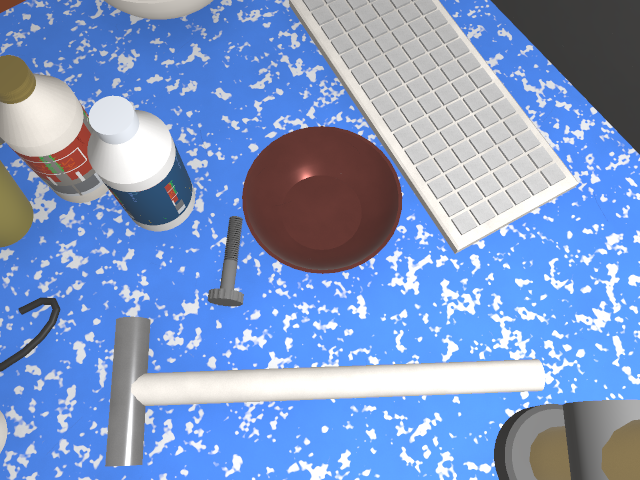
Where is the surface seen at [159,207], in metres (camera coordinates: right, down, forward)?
(-0.128, -0.026, 0.480)

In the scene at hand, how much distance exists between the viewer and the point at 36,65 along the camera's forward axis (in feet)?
1.898

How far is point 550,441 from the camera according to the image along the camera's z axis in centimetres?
40.8

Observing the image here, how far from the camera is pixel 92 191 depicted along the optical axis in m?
0.520

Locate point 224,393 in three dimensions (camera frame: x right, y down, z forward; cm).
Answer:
(-7.3, 11.7, 45.7)

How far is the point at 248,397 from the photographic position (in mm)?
459

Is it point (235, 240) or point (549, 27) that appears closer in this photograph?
point (235, 240)

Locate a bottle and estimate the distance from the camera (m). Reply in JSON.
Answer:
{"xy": [48, 130], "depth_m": 0.432}

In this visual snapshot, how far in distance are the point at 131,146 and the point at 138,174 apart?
0.022 meters

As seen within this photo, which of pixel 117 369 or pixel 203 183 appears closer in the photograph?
pixel 117 369

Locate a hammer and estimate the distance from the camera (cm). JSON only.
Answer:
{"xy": [281, 385], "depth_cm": 45.8}

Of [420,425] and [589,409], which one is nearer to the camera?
[589,409]

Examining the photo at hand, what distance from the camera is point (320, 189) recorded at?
1.760 feet

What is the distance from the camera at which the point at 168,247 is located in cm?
52.0

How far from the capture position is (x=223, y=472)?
0.461 meters

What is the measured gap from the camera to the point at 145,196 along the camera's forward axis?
455 millimetres

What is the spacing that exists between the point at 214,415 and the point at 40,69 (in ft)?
1.211

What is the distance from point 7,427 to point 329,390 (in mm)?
253

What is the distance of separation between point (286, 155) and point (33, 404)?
28.8 cm
